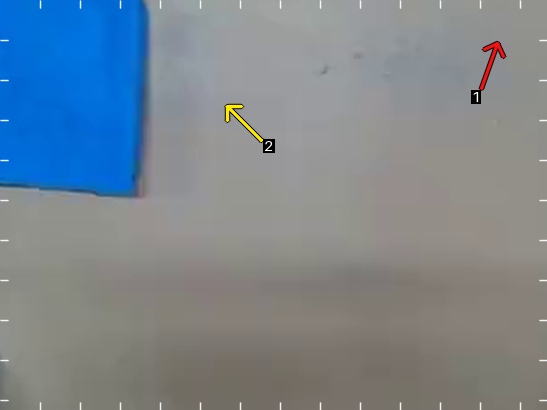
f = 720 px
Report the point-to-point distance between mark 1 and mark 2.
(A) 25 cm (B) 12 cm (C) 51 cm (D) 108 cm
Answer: (A)
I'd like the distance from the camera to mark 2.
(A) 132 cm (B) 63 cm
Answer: (B)
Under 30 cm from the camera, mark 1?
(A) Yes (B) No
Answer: (B)
